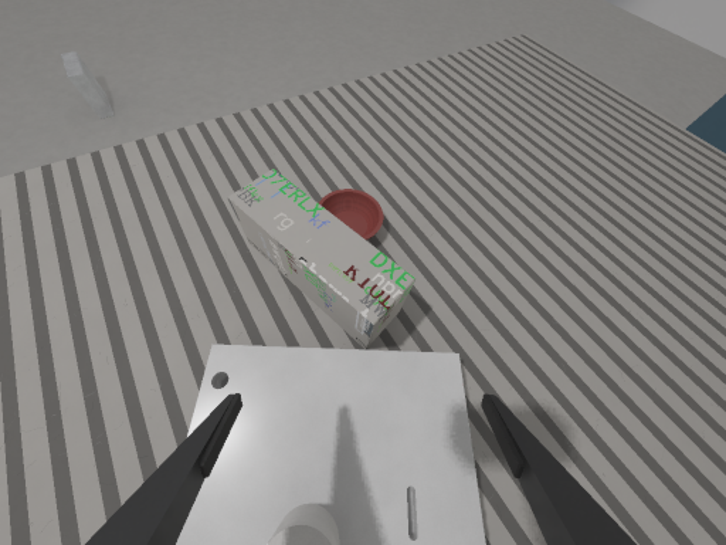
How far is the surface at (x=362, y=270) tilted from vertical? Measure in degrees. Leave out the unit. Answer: 90
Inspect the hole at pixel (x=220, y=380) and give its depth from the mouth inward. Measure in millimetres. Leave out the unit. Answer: 18
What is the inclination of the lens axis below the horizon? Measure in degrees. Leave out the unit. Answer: 61
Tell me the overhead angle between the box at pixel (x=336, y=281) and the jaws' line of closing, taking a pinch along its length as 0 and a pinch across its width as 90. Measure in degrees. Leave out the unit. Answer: 42
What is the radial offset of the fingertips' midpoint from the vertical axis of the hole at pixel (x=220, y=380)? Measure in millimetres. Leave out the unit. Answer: 91
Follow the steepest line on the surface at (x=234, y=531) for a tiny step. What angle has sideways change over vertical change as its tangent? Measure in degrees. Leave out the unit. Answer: 90
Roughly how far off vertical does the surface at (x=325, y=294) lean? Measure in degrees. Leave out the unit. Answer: 0
